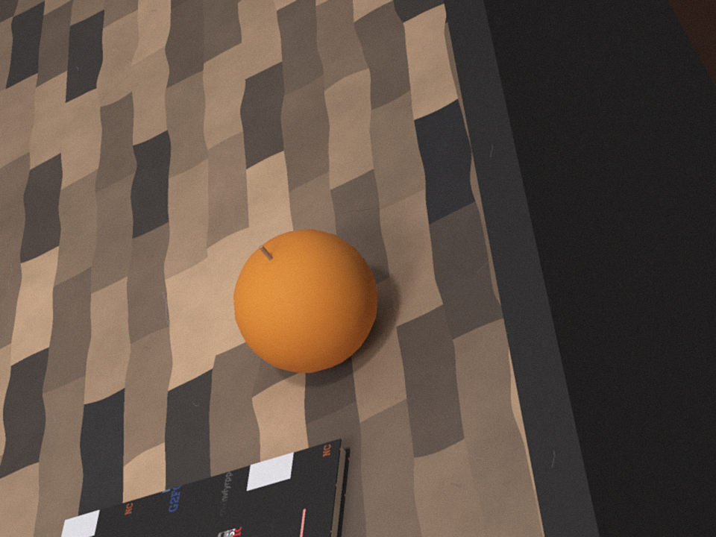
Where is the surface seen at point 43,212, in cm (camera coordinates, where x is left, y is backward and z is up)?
(21.6, -131.7, 3.8)

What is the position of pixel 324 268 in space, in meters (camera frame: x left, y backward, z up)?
(0.018, -1.012, 0.000)

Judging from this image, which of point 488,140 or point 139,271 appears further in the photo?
point 139,271

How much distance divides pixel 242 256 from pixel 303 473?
0.210m

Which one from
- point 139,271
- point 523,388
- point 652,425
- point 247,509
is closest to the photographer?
point 523,388

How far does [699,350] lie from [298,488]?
248 mm

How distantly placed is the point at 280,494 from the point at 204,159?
13.00 inches

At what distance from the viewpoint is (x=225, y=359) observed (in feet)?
3.634

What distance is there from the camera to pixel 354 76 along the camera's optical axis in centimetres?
123.1

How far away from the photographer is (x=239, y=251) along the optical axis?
117.0 cm

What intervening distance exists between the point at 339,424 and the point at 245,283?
9.0 cm

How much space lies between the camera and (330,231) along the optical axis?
3.729 feet

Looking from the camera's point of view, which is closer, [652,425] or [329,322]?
[652,425]

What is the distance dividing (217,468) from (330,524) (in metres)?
0.110

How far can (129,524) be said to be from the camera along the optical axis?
103.9cm

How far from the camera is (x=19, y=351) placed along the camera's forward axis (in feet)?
4.007

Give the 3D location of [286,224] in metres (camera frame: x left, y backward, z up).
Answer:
(0.044, -1.164, 0.026)

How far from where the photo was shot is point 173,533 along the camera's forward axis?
3.334ft

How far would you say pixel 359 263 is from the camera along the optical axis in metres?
1.029

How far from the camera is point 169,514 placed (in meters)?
1.028

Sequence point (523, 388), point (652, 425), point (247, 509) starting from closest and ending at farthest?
point (523, 388) → point (652, 425) → point (247, 509)

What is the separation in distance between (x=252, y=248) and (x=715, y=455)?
33.0 centimetres
